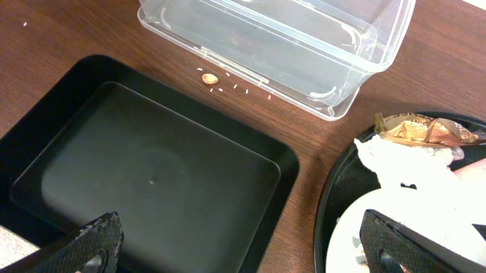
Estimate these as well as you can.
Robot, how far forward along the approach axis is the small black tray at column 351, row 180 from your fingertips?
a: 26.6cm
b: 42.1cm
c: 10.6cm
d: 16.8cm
d
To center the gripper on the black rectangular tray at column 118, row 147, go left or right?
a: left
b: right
a
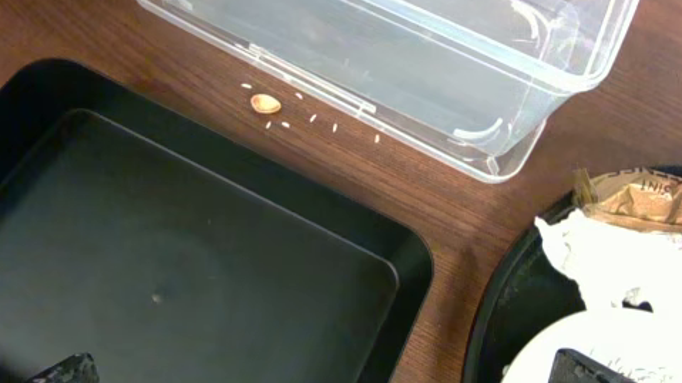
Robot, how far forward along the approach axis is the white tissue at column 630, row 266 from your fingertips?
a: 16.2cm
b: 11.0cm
a
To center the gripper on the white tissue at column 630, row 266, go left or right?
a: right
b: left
a
